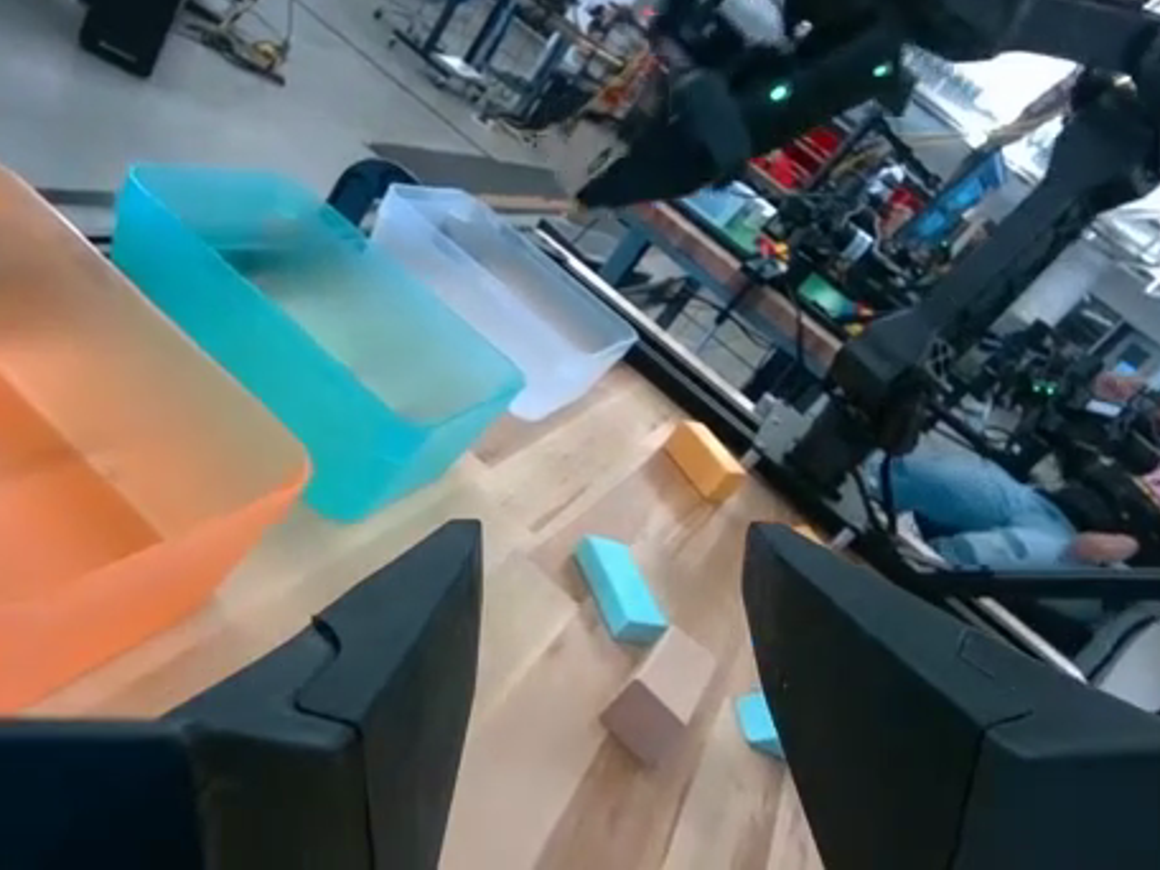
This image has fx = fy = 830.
- How wide should I open the fingers to get around the tan block at pixel column 652, row 708 in mm?
- approx. 30 mm
- What's the distance from my viewpoint to the orange tray in mm?
- approx. 283 mm
- Work out which of the tan block at pixel column 652, row 708 and the orange block at pixel column 695, row 451 is closer to the camera.
- the tan block
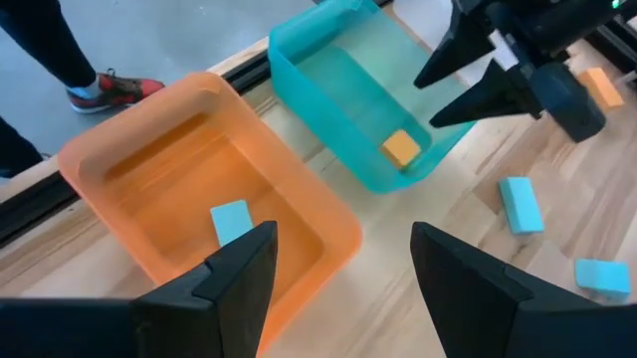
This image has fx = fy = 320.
- What's the distance from my viewpoint to the orange block at pixel column 593, row 79 in mm?
- approx. 430 mm
- Work out which of the teal tray at pixel column 348, row 60 and the orange tray at pixel column 184, row 155 is closer to the camera.
- the orange tray
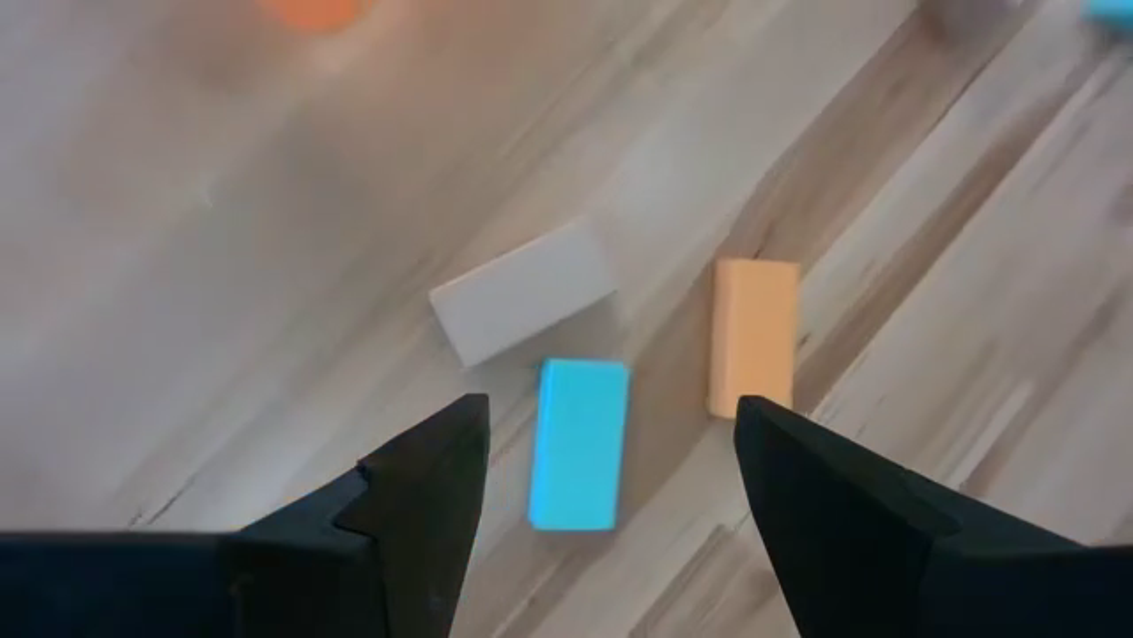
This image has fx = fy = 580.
- What's the distance from my viewpoint to the orange block at pixel column 756, row 284 in mm?
- approx. 218 mm
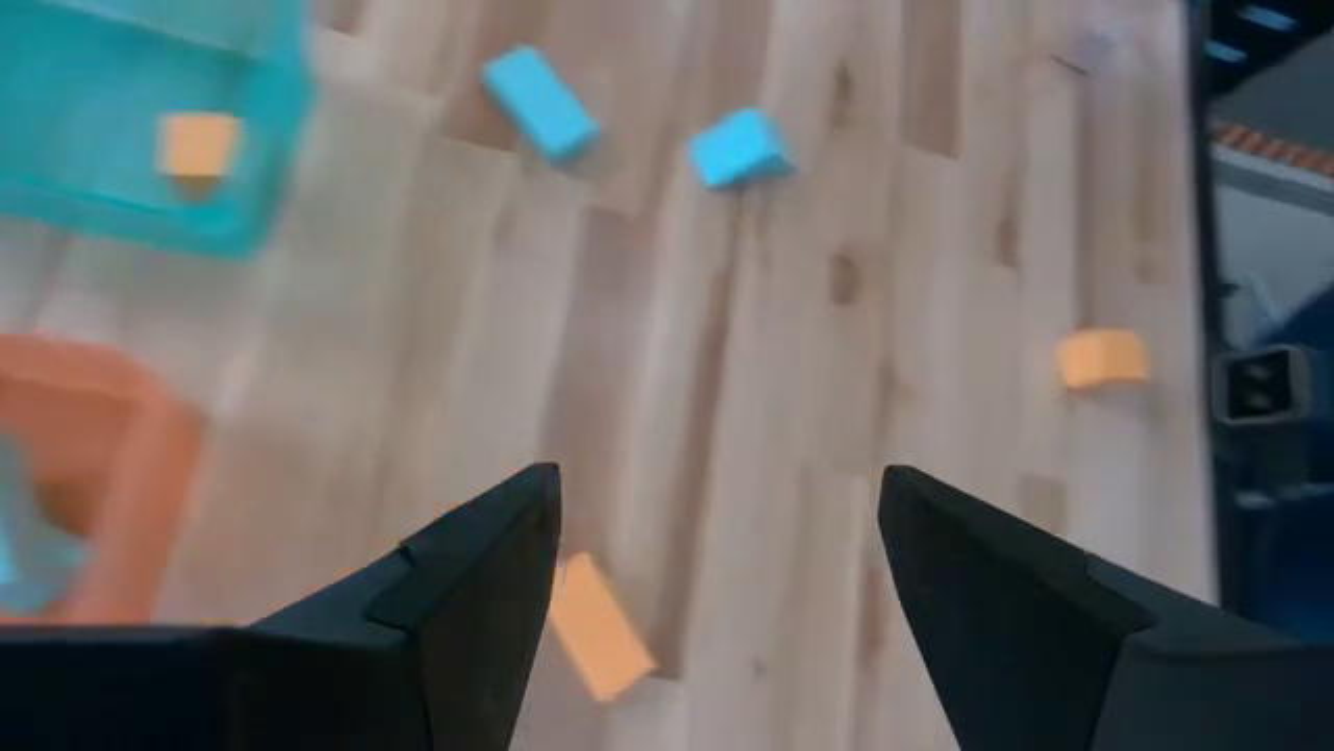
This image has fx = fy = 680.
- What's the distance from my viewpoint to the teal block at pixel column 545, row 107 in mm?
- approx. 352 mm
